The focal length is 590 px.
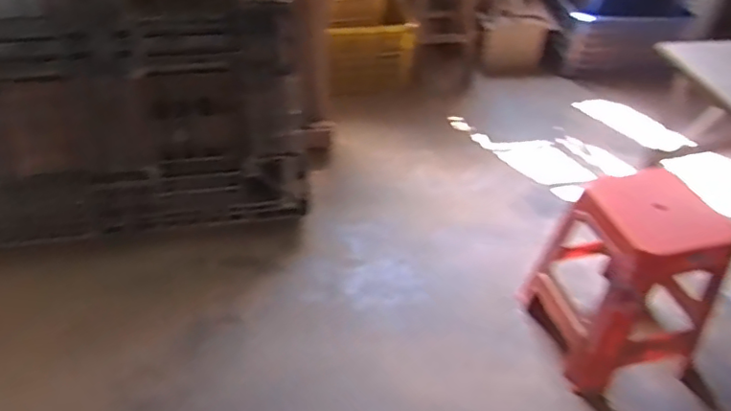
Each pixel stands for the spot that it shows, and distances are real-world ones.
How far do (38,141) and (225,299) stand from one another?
0.710 meters

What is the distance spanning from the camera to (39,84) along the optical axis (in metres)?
1.704

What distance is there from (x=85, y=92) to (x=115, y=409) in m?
0.900

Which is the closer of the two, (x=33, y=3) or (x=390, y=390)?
(x=390, y=390)

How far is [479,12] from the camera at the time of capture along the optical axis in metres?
2.517

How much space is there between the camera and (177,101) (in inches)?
70.30

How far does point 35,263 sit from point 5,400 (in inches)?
13.84

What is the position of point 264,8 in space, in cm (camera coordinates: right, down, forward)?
(-29.9, -58.7, 176.4)

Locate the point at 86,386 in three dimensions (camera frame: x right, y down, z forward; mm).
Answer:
(-700, 455, 1511)

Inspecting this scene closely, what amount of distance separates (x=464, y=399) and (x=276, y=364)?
0.471m

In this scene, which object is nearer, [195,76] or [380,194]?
[195,76]

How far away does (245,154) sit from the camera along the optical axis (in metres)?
1.838

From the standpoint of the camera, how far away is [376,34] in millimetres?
2235

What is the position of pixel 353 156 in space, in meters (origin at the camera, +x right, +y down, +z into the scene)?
(-0.043, -0.171, 2.064)

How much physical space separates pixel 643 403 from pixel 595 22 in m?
1.650

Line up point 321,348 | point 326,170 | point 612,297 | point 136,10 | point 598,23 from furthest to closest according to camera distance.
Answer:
point 598,23 → point 326,170 → point 136,10 → point 321,348 → point 612,297

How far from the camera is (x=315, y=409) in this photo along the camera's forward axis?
1.392 metres

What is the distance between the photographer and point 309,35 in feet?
6.337

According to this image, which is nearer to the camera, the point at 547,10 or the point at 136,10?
the point at 136,10

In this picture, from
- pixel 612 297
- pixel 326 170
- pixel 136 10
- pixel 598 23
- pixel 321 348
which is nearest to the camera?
pixel 612 297

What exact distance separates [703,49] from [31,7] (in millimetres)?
1781

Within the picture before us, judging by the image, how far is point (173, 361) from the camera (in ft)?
4.974

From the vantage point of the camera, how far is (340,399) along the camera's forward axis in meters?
1.414
